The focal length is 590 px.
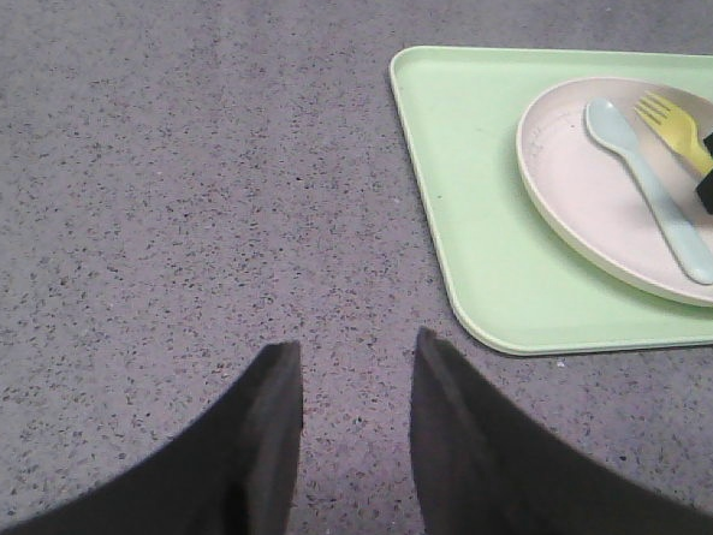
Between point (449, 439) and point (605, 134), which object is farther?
point (605, 134)

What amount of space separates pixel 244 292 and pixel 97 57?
22.8cm

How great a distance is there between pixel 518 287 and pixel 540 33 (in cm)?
29.0

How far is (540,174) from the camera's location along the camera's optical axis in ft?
1.282

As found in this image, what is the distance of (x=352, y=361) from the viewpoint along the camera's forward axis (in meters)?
0.297

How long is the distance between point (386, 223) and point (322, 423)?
0.131 m

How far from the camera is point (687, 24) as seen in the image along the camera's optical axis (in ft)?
1.828

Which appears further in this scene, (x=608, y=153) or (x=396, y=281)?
(x=608, y=153)

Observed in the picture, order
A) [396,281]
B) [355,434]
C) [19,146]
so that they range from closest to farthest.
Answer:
[355,434], [396,281], [19,146]

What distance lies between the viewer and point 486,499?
0.074 meters

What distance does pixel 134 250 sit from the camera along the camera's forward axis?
321 mm

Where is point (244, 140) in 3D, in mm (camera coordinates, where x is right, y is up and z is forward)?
(-73, 84, 384)

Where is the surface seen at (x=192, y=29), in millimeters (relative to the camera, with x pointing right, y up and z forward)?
(-126, 184, 451)

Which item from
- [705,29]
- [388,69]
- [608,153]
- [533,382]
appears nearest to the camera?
[533,382]

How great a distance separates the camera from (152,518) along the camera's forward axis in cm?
6.3

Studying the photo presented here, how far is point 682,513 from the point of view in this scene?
6.5 centimetres

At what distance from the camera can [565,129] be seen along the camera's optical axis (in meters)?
0.421

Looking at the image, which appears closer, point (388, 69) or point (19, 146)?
point (19, 146)

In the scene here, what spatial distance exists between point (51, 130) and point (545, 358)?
12.71 inches

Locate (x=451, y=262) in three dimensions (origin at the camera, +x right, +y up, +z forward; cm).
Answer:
(5.5, 0.3, 34.1)

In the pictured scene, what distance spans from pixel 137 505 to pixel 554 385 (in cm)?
27.1

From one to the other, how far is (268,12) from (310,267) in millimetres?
262

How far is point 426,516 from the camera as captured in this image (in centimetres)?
10.5
